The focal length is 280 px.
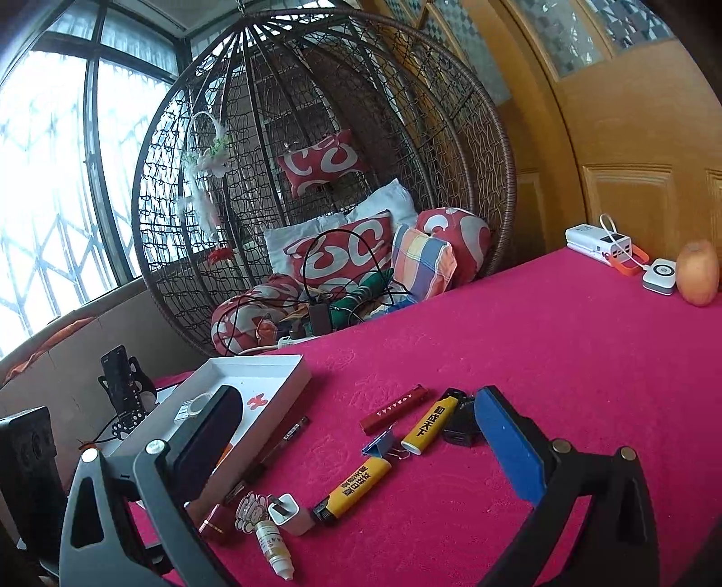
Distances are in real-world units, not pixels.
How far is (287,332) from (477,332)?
1.369 ft

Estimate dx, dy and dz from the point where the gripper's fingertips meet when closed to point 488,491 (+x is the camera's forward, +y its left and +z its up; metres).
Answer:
(0.027, -0.096, -0.103)

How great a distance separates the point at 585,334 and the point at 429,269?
32.3cm

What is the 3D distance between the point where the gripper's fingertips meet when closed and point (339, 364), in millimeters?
291

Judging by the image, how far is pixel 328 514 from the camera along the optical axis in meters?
0.176

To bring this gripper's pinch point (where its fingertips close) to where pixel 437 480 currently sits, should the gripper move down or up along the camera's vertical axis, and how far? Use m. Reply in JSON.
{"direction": "down", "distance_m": 0.106}

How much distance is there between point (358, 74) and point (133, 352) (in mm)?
1154

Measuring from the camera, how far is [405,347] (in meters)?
0.389

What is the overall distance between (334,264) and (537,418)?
772 millimetres

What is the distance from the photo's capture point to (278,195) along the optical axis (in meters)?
1.025

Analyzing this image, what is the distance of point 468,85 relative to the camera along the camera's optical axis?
0.459m

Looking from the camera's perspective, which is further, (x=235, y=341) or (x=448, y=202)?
(x=448, y=202)

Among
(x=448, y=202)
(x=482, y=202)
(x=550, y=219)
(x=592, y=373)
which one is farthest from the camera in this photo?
(x=448, y=202)

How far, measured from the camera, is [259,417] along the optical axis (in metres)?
0.287

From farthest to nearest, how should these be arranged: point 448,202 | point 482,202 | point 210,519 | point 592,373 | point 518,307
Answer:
point 448,202 > point 482,202 > point 518,307 > point 592,373 > point 210,519

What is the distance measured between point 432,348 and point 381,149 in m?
0.866

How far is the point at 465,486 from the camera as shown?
0.170m

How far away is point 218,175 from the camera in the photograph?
2.251 feet

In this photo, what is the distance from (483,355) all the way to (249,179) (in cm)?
100.9

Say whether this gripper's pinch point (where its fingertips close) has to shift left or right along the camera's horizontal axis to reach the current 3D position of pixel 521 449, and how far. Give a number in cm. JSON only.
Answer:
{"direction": "right", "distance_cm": 5.0}

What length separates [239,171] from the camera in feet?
2.937

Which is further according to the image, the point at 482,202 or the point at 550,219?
the point at 482,202

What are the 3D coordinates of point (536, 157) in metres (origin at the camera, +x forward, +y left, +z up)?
(0.482, -0.416, 0.344)

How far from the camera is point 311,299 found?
2.572 feet

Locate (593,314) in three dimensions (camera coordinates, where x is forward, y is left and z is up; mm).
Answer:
(262, -302, -12)

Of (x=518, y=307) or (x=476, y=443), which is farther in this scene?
(x=518, y=307)

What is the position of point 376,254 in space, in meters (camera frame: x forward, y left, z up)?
(0.879, -0.056, 0.159)
